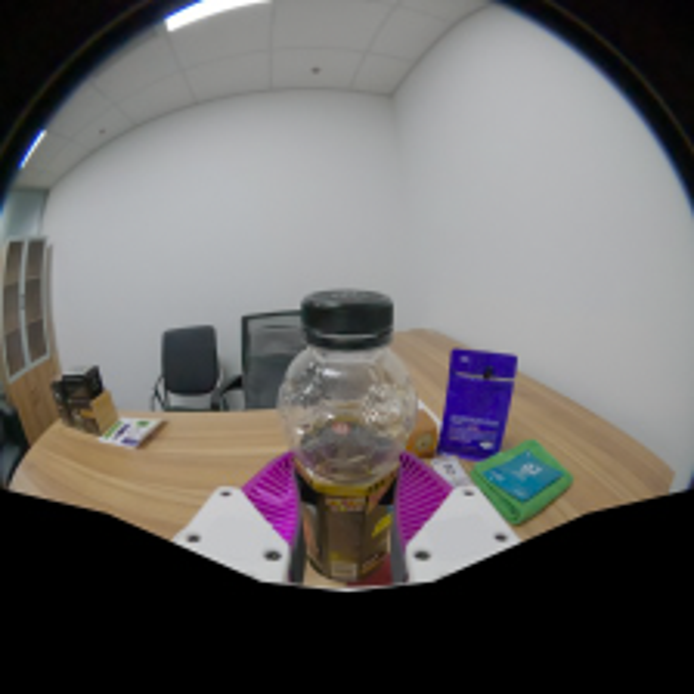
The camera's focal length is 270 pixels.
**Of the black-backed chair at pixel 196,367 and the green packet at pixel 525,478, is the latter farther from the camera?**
Nope.

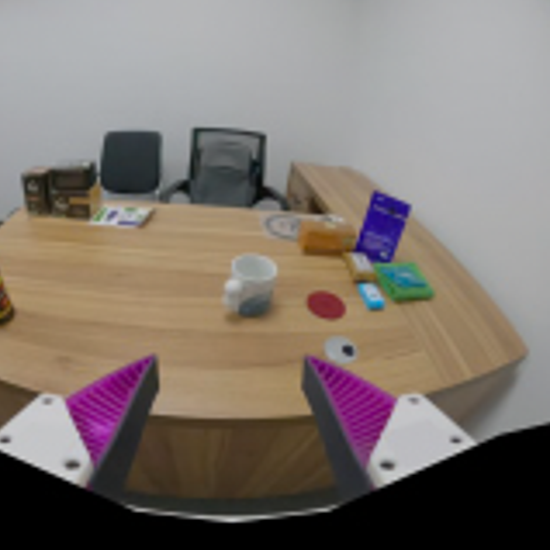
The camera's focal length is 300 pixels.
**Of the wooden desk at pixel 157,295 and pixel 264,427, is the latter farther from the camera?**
Nope.

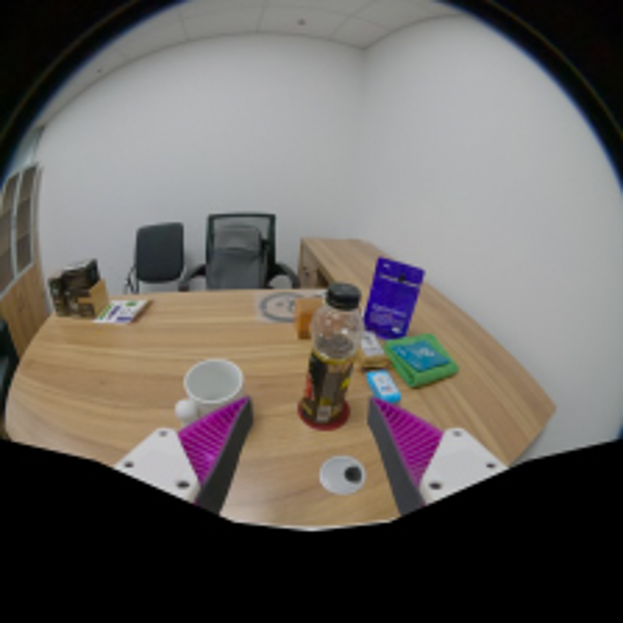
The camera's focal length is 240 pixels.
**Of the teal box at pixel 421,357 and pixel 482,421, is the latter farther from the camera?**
Nope.

